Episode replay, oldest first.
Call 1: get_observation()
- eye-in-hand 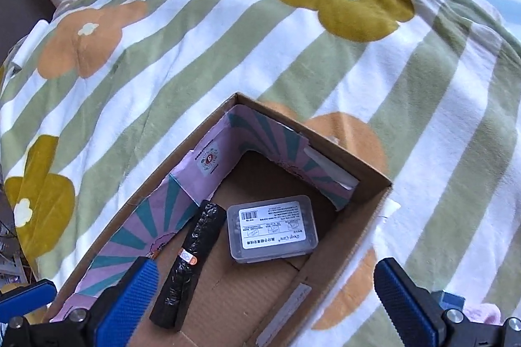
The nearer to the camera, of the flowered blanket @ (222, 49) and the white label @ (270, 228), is the white label.
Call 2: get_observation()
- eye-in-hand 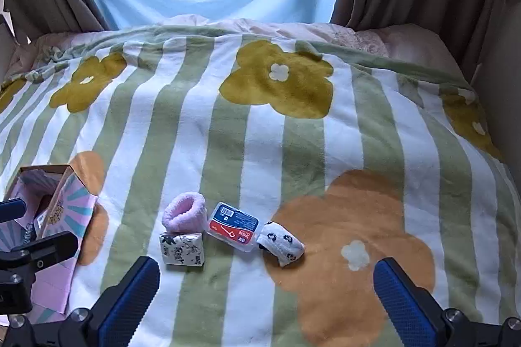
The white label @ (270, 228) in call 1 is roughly 40 millimetres across.
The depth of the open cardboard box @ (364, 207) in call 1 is 205 millimetres.
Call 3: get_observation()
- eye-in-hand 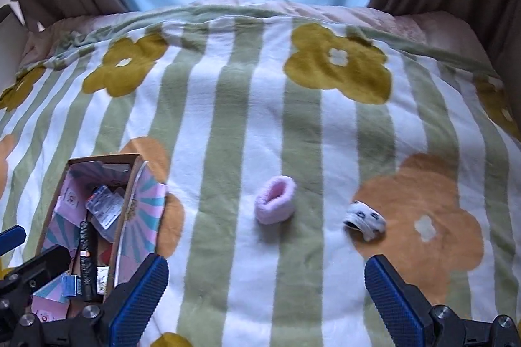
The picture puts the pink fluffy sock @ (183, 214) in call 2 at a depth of 354 millimetres.
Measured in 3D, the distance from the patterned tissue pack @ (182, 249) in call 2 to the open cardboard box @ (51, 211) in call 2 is 223 millimetres.
